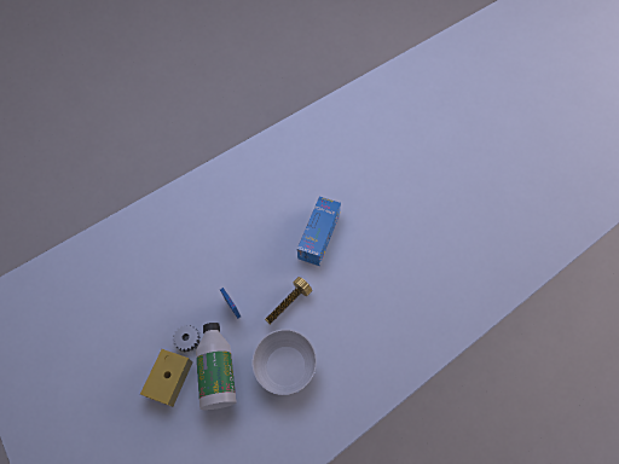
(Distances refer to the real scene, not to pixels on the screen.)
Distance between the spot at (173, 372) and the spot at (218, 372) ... 9 cm
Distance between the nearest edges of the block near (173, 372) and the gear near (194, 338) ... 1 cm
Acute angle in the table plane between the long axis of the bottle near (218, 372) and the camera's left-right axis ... 79 degrees
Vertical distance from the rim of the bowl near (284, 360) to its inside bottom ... 4 cm
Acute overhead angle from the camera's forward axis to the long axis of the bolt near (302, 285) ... 44 degrees
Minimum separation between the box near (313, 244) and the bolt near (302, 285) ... 4 cm
